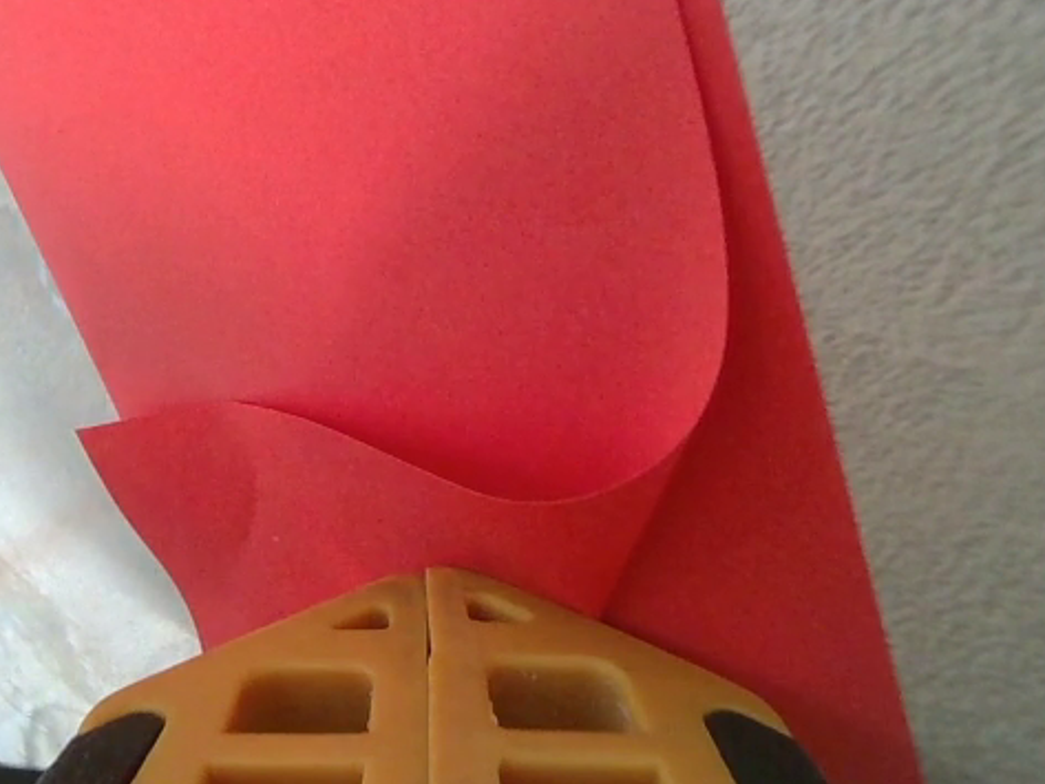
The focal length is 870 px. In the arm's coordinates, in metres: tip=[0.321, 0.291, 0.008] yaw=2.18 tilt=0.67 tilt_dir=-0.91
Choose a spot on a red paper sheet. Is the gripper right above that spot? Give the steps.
Red paper sheet: pixel (345, 69)
Spot straight below the gripper: (445, 603)
Offset right in the picture ≈ -0.009 m
Offset up in the picture ≈ 0.057 m
Picture right, in the arm's axes = (cos(yaw), sin(yaw)) = (cos(2.18), sin(2.18)) = (-0.572, 0.820)
Picture up, in the arm's axes = (-sin(yaw), cos(yaw)) = (-0.820, -0.572)
Move = offset right · picture right + offset up · picture up = -0.009 · (-0.572, 0.820) + 0.057 · (-0.820, -0.572) = (-0.042, -0.040) m
Goal = tip + move = (0.321, 0.291) + (-0.042, -0.040) = (0.279, 0.251) m
Length of the move = √((-0.042)² + (-0.040)²) = 0.058 m
Lined up (within 0.02 m)? 0.058 ≥ 0.02, so no
